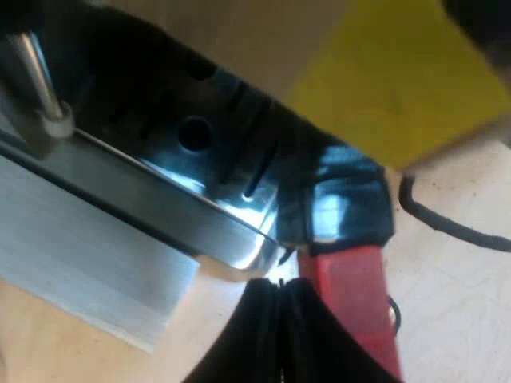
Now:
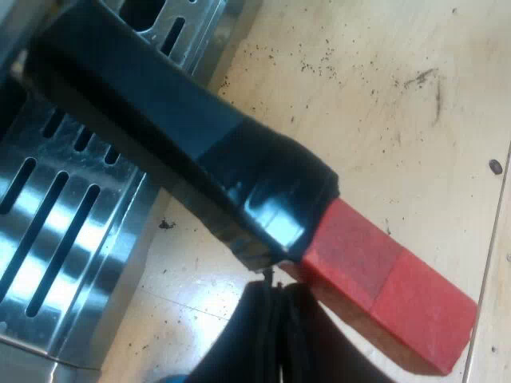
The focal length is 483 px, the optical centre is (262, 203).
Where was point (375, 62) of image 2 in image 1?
out of view
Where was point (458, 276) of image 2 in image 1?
out of view
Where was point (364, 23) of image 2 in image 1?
out of view
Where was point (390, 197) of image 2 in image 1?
out of view
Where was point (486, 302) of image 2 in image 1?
out of view
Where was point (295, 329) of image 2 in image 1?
on the gripper
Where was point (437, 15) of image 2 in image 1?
out of view
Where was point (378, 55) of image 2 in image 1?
out of view
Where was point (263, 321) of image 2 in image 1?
on the gripper
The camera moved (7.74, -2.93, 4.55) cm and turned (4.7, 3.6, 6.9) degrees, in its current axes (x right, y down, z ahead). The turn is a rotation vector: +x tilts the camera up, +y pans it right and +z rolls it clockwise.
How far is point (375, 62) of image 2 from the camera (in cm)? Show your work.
Same point in image 1: out of view, so can't triangulate
Estimated depth ≈ 38.0 cm
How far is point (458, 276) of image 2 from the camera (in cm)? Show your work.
Same point in image 1: out of view, so can't triangulate
Estimated depth ≈ 34.7 cm
